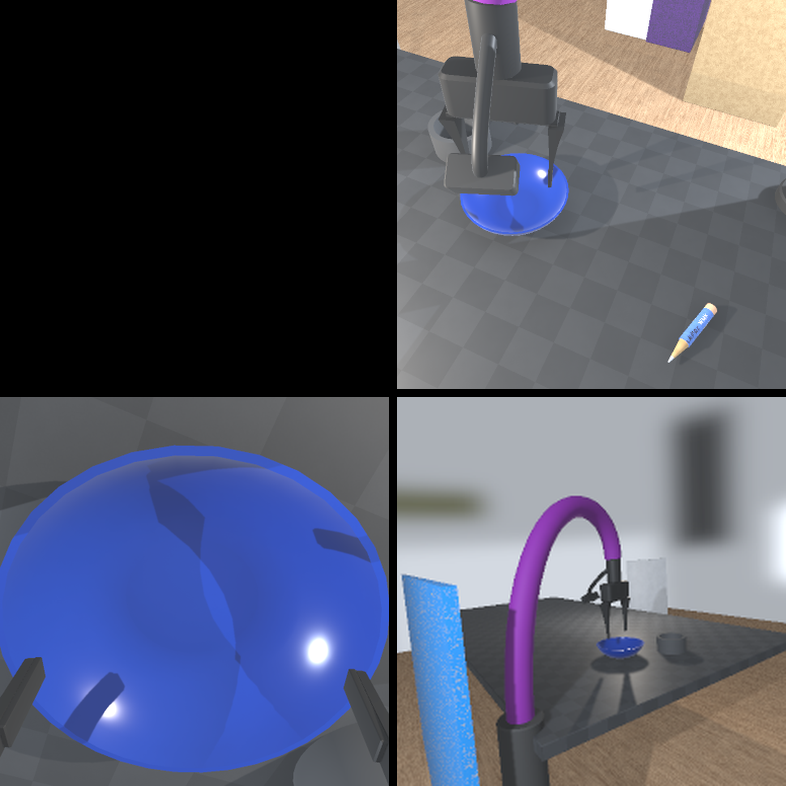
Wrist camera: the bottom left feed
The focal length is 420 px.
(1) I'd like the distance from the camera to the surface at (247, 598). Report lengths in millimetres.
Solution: 195 millimetres
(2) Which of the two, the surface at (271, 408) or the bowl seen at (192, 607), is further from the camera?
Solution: The bowl seen at (192, 607)
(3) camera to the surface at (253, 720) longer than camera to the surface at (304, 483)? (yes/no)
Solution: Yes
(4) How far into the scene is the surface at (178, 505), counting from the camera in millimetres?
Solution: 169 millimetres
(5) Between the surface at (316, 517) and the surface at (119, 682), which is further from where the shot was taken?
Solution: The surface at (119, 682)
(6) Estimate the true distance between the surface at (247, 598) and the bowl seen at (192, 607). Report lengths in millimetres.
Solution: 26 millimetres
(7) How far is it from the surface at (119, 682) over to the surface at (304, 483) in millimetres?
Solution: 131 millimetres
